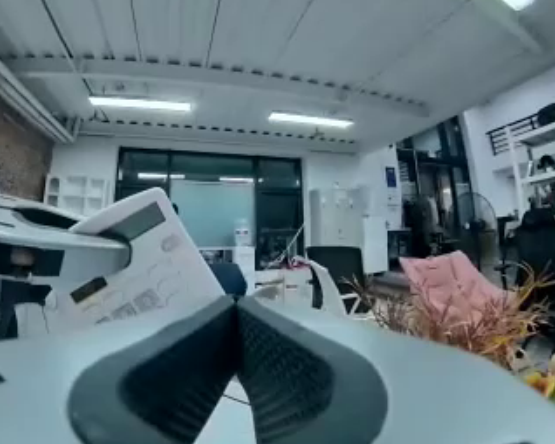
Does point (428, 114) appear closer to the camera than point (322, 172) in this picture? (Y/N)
Y
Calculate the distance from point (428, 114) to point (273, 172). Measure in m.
Somewhere around 2.81 metres.
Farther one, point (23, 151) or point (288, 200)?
Point (288, 200).
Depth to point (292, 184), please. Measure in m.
Around 4.99 metres.
